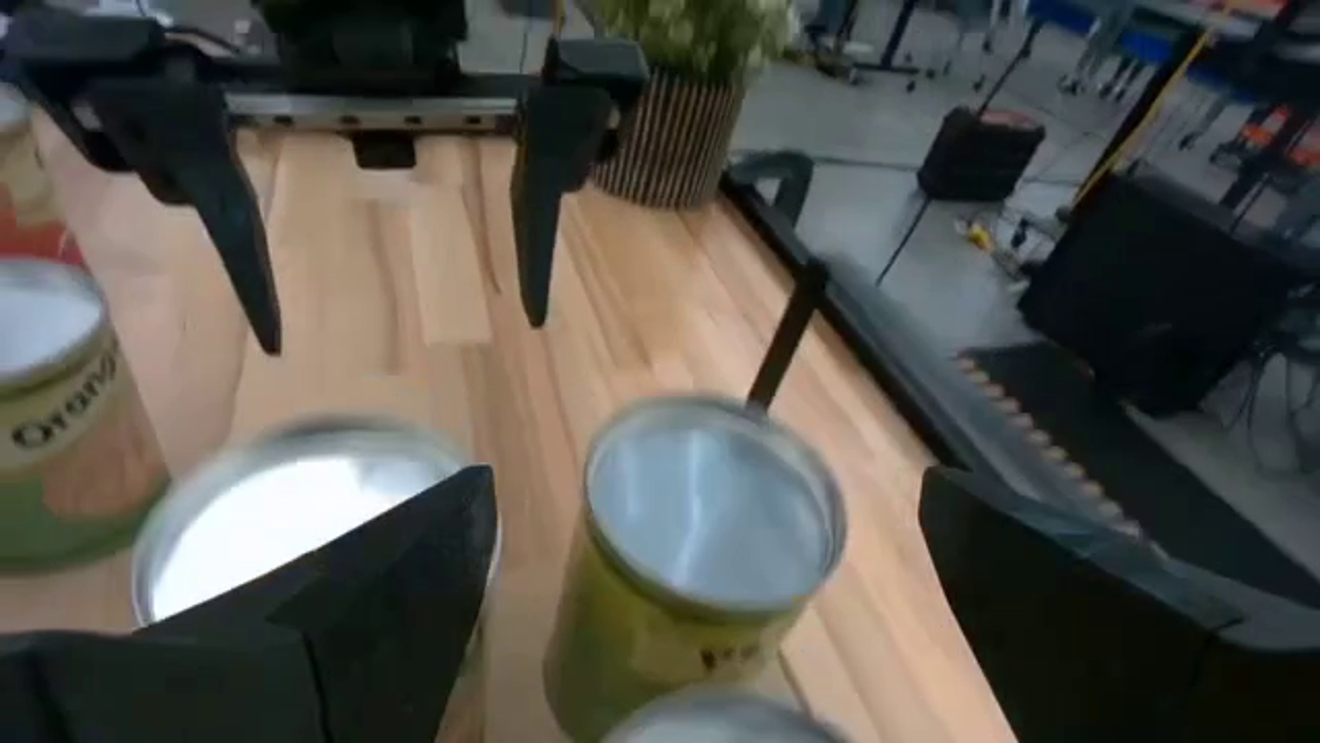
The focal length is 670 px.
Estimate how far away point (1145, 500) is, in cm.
178.7
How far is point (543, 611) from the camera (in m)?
0.292
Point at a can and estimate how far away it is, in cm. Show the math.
Position in the image: (85, 475)
Edge pixels: (83, 273), (83, 556)
Apparent size = 556 - 273 = 283 px
Real size: about 11.0 cm
Depth = focal length * real size / apparent size = 670 * 11.0 / 283 = 26.0 cm
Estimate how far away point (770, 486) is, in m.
0.180
